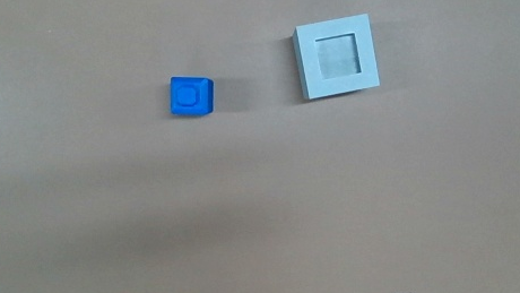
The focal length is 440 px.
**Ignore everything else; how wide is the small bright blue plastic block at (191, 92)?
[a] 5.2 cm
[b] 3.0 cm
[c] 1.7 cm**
a

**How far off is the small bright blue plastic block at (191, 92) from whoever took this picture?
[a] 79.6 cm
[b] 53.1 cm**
b

